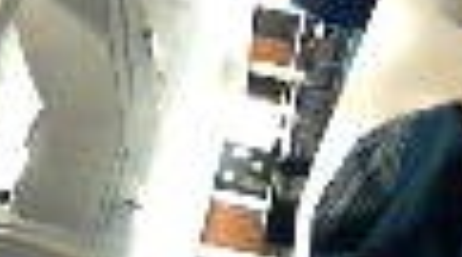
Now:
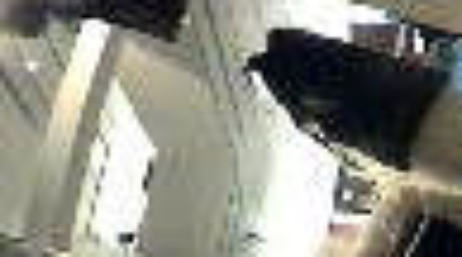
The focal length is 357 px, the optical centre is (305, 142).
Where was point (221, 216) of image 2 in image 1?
[103, 179]
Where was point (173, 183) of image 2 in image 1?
[58, 141]
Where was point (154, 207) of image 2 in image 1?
[36, 164]
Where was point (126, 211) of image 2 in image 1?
[4, 167]
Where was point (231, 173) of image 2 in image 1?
[116, 136]
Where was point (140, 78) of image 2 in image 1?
[37, 27]
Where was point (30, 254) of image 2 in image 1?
out of view
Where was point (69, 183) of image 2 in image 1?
out of view
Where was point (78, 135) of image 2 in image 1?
out of view
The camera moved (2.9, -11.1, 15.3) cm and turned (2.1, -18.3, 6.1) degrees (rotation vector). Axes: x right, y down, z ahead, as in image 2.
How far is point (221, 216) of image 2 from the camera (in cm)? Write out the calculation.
Same point in image 1: (103, 179)
Lens distortion: too large to triangulate
Depth by eye ≈ 347.1 cm
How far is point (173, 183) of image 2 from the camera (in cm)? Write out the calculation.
Same point in image 1: (58, 141)
Lens distortion: too large to triangulate
Depth by eye ≈ 362.1 cm
